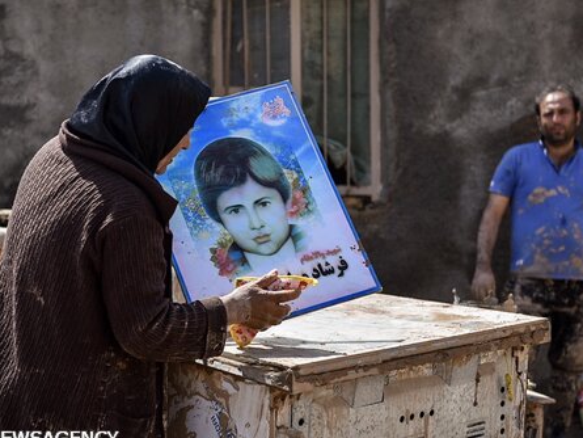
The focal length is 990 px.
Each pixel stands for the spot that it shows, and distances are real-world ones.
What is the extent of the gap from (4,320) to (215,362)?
523mm

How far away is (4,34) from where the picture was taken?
619 cm

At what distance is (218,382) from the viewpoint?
251 cm

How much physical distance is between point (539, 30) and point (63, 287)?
4414 millimetres

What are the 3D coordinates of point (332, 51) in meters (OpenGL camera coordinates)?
(0.25, 1.03, -6.14)

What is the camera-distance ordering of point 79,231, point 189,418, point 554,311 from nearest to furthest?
point 79,231 < point 189,418 < point 554,311

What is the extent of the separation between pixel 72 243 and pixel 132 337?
25 centimetres

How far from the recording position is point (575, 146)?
17.9 ft

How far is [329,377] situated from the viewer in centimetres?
238

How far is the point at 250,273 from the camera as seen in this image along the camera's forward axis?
9.41ft

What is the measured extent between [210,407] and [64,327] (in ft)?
1.60

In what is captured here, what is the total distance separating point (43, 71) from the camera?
6164mm

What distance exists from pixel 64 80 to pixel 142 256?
13.8 ft

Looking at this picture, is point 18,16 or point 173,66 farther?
point 18,16

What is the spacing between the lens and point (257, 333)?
275 cm

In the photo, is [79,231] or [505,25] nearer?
[79,231]

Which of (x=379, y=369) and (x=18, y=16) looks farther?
(x=18, y=16)

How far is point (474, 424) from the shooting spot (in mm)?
2772

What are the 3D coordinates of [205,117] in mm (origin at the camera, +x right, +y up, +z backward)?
(-258, 302, -2951)

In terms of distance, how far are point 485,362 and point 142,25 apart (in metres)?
3.95

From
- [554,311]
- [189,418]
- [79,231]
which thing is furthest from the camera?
[554,311]

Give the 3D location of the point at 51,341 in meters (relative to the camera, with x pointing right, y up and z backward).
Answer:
(-0.54, -0.28, -2.24)

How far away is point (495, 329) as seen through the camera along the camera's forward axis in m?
2.75
